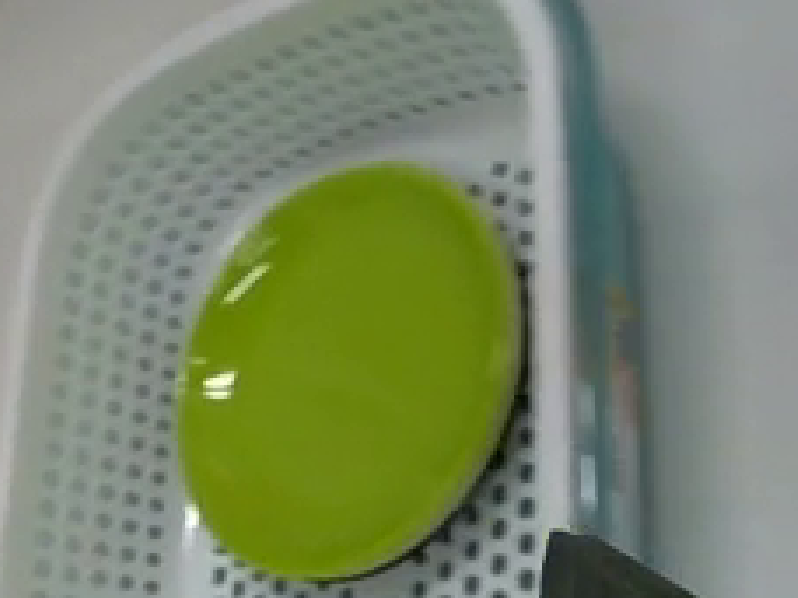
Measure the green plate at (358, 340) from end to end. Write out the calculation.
Real span ≈ 14.8 cm
Endpoints: (283, 575), (418, 171)
Span in pixels = √((418 - 283)² + (575 - 171)²) = 426 px
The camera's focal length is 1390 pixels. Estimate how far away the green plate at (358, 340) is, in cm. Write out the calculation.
Depth = focal length · real span / span in pixels = 1390 · 14.8 / 426 = 48.3 cm
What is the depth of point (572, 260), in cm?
36.5
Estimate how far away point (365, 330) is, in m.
0.484
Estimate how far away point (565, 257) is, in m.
0.365
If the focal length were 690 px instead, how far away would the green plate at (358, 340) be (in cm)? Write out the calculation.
Depth = focal length · real span / span in pixels = 690 · 14.8 / 426 = 24.0 cm
